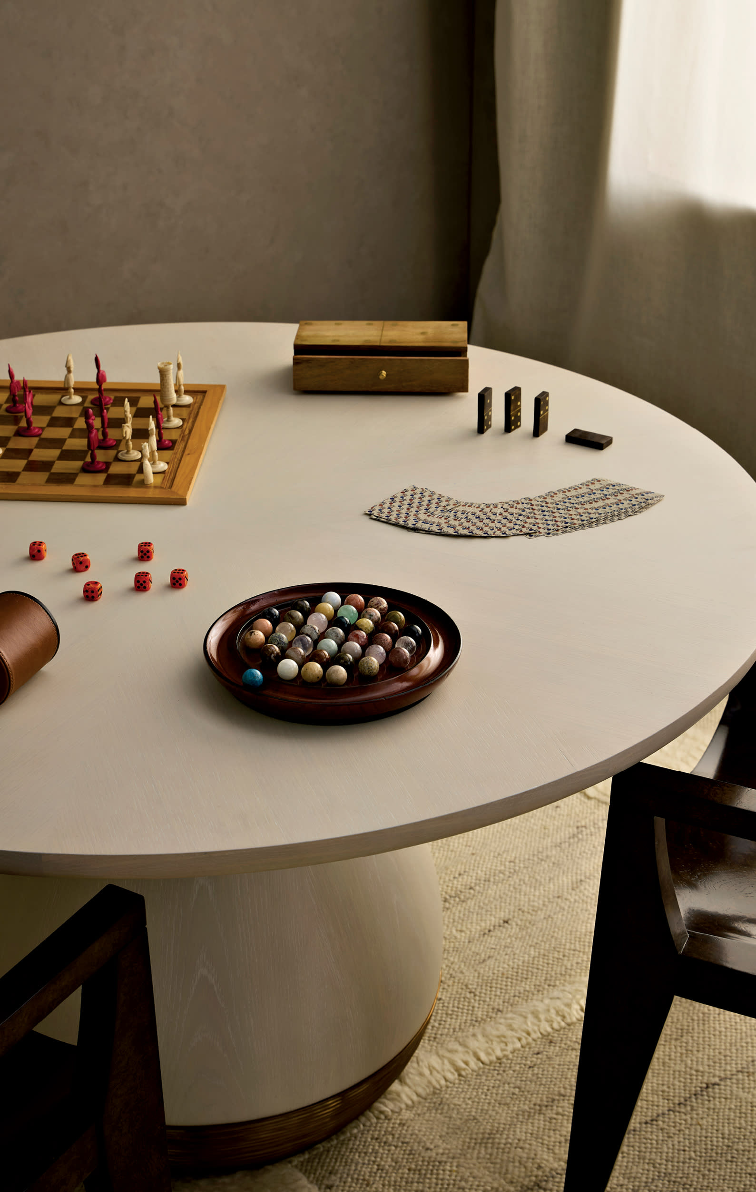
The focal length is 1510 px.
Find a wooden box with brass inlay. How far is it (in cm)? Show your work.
Position in the image: (380, 356)
Opposite edges: (293, 356), (466, 356)
Apparent size = 466 − 293 = 173 px
Physical size ≈ 28.2 cm
Distance from the camera = focal length × physical size ÷ apparent size = 1510 × 28.2 ÷ 173 = 246.1 cm
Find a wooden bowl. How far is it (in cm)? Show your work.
Position in the image: (357, 685)
Opposite edges: (209, 662), (457, 657)
Apparent size = √((457 − 209)² + (662 − 657)²) = 248 px
Physical size ≈ 27.8 cm
Distance from the camera = focal length × physical size ÷ apparent size = 1510 × 27.8 ÷ 248 = 169.3 cm
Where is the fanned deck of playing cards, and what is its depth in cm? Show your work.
Position in the image: (515, 513)
Opposite edges: (370, 515), (663, 499)
Apparent size = √((663 − 370)² + (515 − 499)²) = 293 px
Physical size ≈ 40.1 cm
Distance from the camera = focal length × physical size ÷ apparent size = 1510 × 40.1 ÷ 293 = 206.7 cm
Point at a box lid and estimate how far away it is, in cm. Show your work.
Position in the image: (382, 337)
Opposite edges: (296, 337), (466, 337)
Apparent size = 466 − 296 = 170 px
Physical size ≈ 28.0 cm
Distance from the camera = focal length × physical size ÷ apparent size = 1510 × 28.0 ÷ 170 = 248.7 cm
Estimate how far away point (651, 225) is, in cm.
335.8
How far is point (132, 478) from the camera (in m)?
2.17
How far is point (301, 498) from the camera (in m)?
2.12
